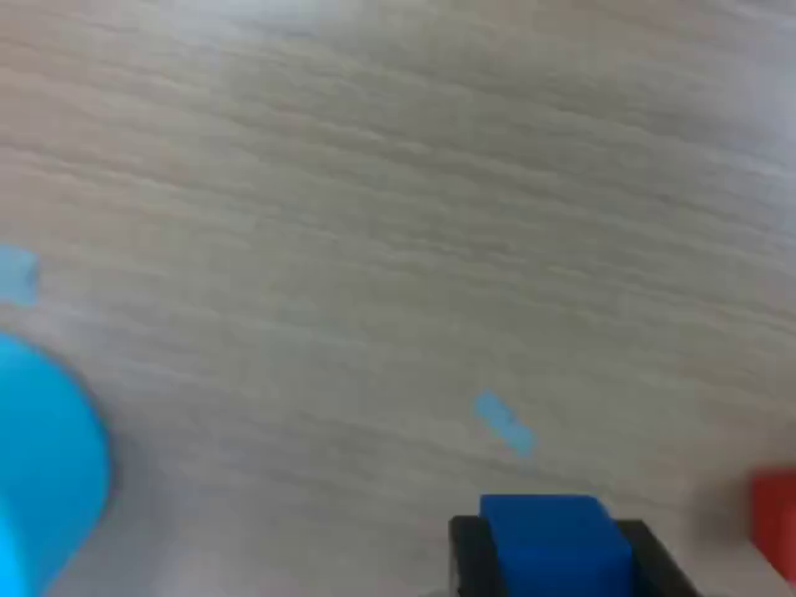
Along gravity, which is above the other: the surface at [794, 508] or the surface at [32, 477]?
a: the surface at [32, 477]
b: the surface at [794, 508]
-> a
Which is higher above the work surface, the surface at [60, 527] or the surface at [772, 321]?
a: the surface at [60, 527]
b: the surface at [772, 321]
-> a
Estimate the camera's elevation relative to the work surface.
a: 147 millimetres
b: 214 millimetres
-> b
